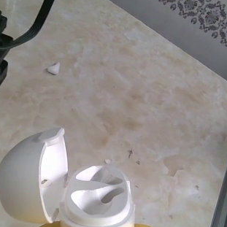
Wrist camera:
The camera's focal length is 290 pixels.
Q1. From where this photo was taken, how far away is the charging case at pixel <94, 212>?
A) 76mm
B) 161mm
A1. A

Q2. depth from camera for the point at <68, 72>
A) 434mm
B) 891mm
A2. A

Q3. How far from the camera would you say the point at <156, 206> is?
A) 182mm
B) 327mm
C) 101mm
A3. B

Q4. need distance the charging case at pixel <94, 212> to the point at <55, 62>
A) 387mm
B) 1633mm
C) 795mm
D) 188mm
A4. A

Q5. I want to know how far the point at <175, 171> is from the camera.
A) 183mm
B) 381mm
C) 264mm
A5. B

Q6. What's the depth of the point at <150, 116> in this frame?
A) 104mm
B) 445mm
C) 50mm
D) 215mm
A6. B

